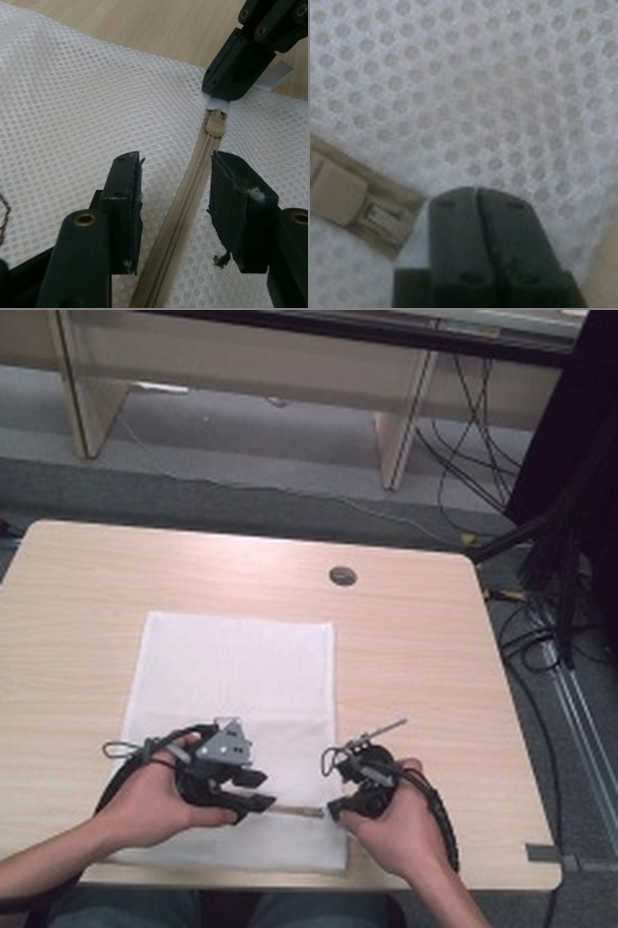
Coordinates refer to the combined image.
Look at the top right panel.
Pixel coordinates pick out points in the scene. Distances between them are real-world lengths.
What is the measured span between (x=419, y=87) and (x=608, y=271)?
5.0 centimetres

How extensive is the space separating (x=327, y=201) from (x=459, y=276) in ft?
0.158

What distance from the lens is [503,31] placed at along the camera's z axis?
11.6 centimetres

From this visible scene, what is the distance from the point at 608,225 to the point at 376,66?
0.055 metres

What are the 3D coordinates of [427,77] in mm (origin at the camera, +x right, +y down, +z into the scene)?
(-7, -15, 117)

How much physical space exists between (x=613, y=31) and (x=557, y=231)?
0.131 feet

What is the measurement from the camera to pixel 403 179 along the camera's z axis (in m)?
0.114

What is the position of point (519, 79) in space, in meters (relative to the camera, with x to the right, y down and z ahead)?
(0.010, -0.014, 0.115)

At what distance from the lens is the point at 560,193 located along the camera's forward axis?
104mm

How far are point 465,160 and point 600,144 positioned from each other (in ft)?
0.083

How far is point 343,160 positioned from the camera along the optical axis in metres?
0.115

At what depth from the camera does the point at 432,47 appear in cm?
11.7

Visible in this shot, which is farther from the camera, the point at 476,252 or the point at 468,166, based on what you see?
the point at 468,166

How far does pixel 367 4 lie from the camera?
120mm

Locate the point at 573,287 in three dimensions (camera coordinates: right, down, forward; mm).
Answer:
(14, 17, 75)

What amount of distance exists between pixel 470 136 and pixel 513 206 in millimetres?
26

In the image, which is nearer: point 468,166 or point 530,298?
point 530,298

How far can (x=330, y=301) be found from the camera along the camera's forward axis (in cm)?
11.0

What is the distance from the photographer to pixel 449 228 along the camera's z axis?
83 mm

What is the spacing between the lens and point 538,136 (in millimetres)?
111
